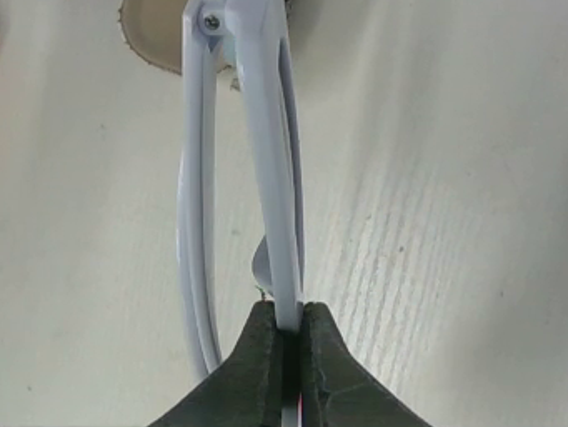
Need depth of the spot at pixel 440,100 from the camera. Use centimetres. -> 27.9 cm
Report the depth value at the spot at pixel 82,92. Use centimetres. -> 37.5 cm
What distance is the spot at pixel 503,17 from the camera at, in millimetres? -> 269 mm
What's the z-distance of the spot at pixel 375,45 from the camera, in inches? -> 11.6 in
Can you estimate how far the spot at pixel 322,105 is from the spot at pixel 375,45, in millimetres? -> 36 mm
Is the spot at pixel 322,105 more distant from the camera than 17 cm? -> yep
